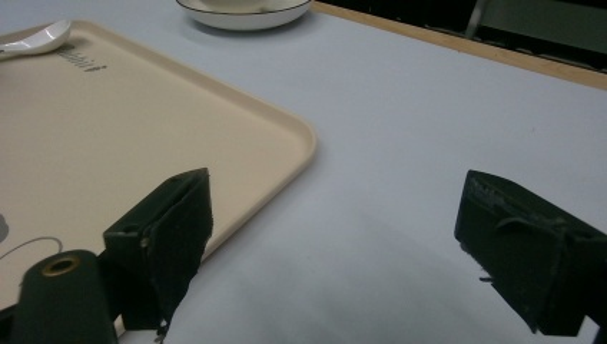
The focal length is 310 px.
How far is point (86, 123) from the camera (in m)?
0.247
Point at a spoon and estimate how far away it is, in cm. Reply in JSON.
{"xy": [32, 39], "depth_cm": 33.1}
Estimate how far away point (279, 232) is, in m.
0.180
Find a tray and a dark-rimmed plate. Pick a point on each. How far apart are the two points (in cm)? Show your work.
Tray: pixel (108, 122), depth ≈ 24.9 cm
Dark-rimmed plate: pixel (244, 16), depth ≈ 34.4 cm
Gap in the image plane ≈ 16.1 cm
Depth gap = 34.4 - 24.9 = 9.5 cm
Distance = √(gap in the image plane² + depth gap²) = √(16.1² + 9.5²) = 18.7 cm
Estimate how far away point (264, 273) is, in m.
0.162
